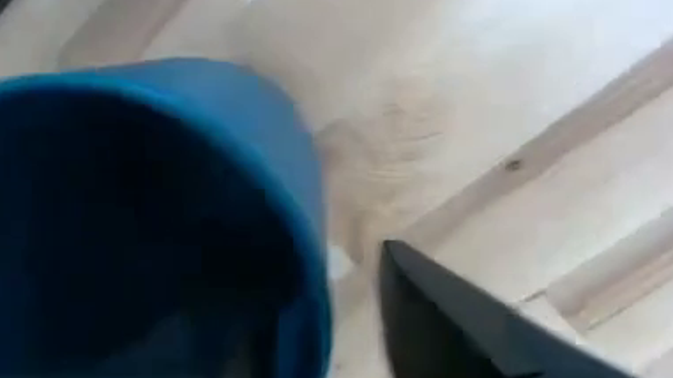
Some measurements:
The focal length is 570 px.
point (331, 2) camera range:
0.171m
point (470, 301) distance from viewpoint:
0.082m
point (302, 29) distance from viewpoint:
0.174m
point (606, 193) depth estimate:
0.187m
depth at point (580, 50):
0.173m
sensor-to-point (449, 228) distance:
0.194m
distance from camera to point (467, 90):
0.178m
